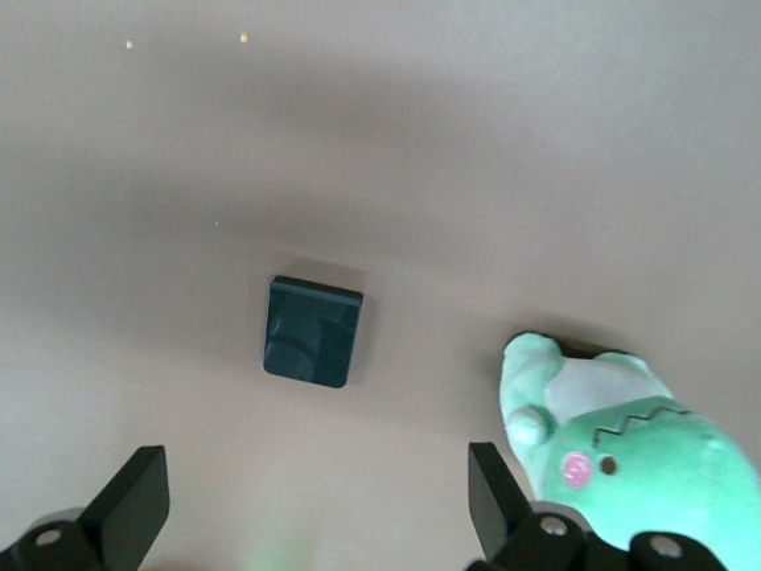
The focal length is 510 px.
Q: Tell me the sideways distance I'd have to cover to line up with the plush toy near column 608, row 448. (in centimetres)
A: right 13.6
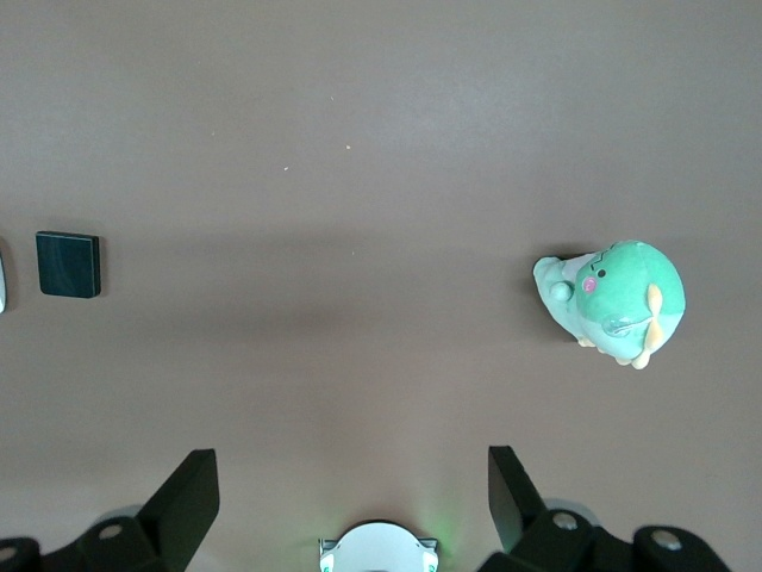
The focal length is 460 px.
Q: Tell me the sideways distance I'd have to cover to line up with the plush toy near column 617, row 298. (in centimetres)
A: right 24.6
